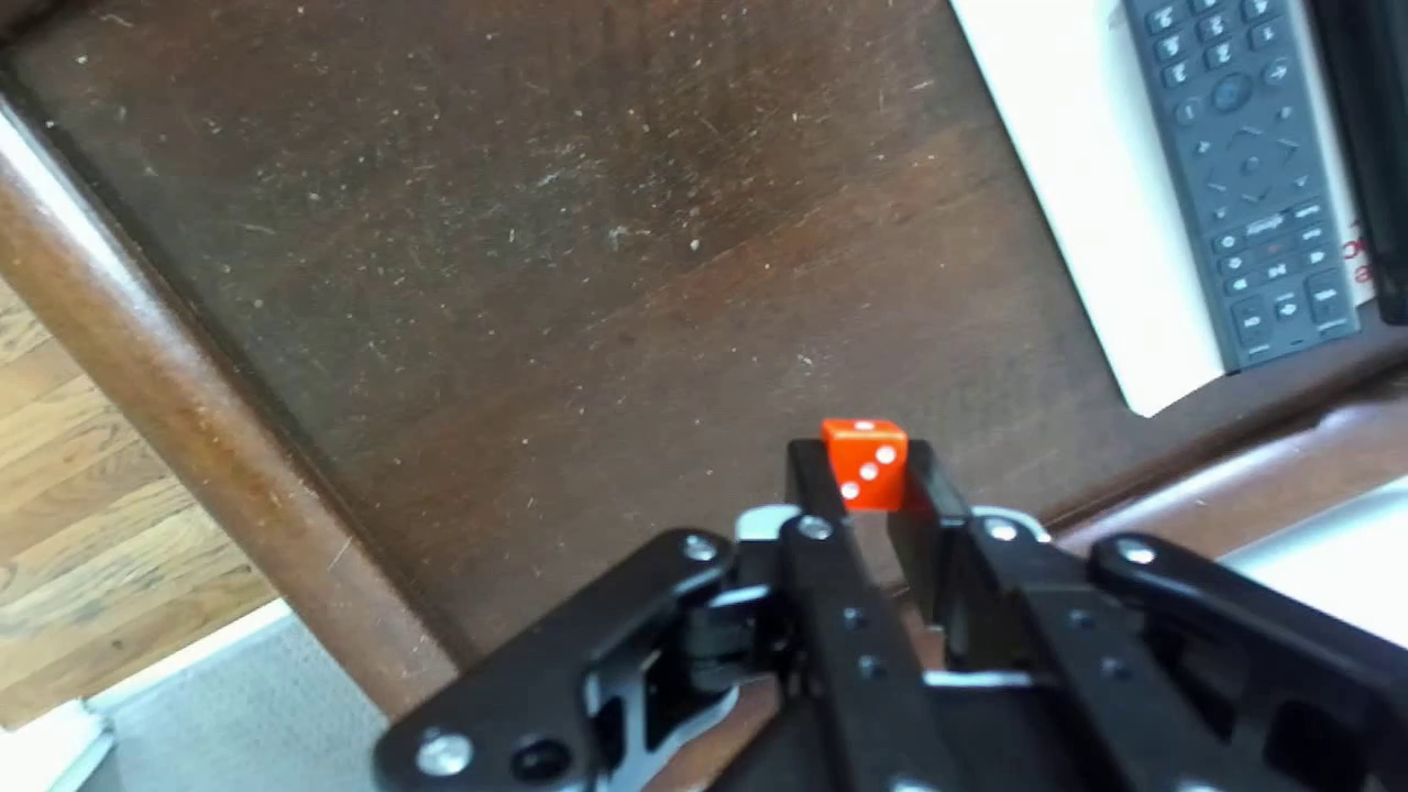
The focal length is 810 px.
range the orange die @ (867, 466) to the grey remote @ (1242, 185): 9 in
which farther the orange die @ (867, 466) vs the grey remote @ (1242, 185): The grey remote
